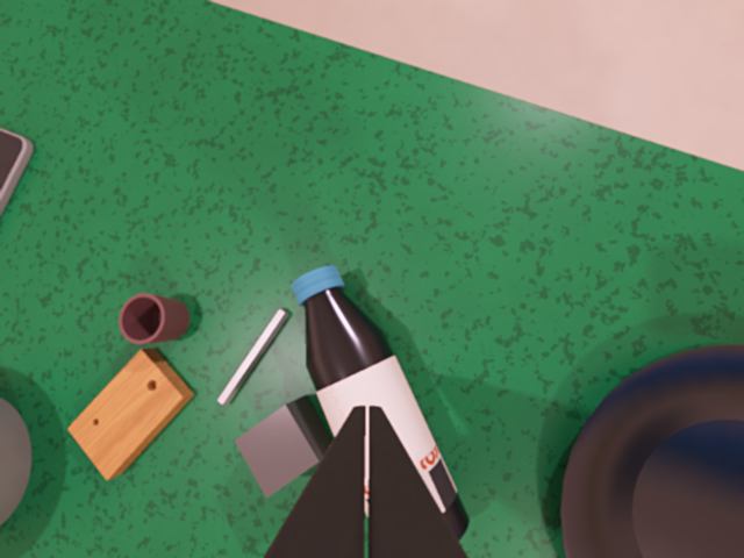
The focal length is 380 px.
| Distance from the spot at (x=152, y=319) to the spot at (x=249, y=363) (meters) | 0.083 |
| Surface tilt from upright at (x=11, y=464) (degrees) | 16 |
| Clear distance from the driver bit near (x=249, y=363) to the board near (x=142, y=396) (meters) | 0.020 |
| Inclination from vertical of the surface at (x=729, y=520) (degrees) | 90 |
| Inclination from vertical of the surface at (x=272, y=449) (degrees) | 90 |
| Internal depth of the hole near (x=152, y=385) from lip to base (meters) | 0.006 |
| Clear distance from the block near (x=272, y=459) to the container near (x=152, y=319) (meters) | 0.084 |
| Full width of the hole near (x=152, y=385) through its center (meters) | 0.007 |
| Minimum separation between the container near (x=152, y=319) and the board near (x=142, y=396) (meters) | 0.007 |
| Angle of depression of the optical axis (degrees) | 78 |
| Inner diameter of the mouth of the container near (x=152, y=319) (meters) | 0.028 |
